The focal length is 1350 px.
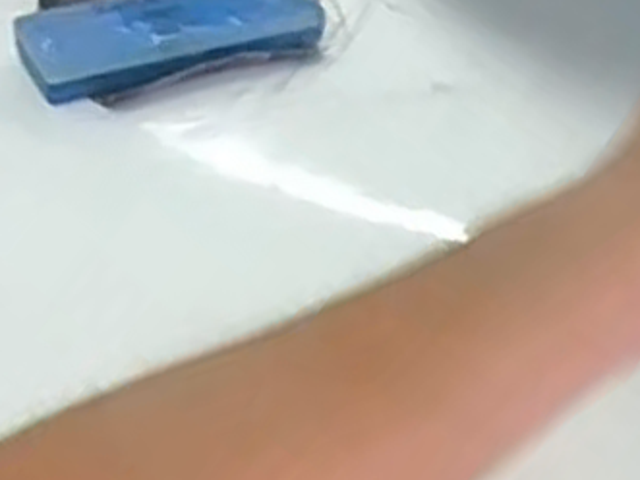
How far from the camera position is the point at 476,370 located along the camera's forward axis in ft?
1.15

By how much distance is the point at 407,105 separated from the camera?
63.6 cm

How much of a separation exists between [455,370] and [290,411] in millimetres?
48

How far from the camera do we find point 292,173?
0.60 metres

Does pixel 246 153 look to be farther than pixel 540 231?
Yes

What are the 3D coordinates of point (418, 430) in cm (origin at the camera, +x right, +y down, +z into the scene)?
(2.4, 4.7, 34.3)

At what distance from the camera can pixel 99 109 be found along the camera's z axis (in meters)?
0.61

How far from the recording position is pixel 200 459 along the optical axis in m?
0.31

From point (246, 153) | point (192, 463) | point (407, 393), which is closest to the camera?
point (192, 463)

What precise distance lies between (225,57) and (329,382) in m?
0.33

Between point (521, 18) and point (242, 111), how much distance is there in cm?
17.1

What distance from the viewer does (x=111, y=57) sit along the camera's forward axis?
24.32 inches

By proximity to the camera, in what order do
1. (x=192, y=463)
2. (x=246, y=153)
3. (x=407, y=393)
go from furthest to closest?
(x=246, y=153), (x=407, y=393), (x=192, y=463)

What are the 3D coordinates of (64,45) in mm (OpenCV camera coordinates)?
(-119, -91, 621)

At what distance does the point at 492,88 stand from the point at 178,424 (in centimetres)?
37.8

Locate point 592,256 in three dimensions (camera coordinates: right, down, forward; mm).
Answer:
(71, 4, 365)

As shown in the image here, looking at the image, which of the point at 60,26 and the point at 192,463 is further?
the point at 60,26

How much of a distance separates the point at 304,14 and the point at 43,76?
131 mm

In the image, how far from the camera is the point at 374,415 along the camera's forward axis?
33.5cm

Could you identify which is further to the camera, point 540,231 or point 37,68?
point 37,68

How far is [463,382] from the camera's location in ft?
1.15

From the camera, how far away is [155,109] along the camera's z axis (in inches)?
24.16

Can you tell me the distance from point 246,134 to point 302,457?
303mm
